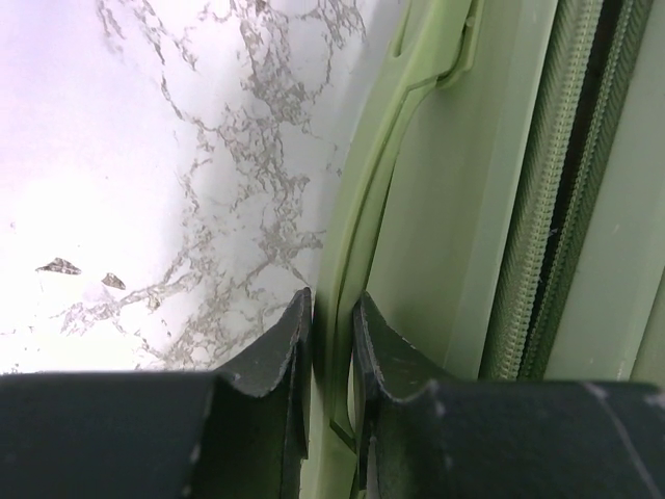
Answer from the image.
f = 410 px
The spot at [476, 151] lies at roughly 102 mm from the camera.
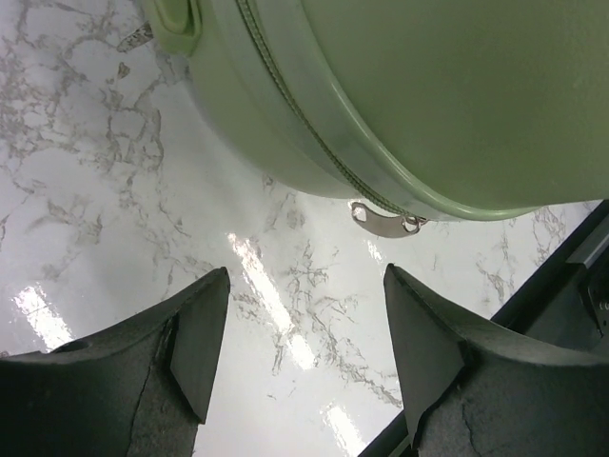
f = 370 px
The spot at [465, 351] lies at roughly 74 mm from the camera.
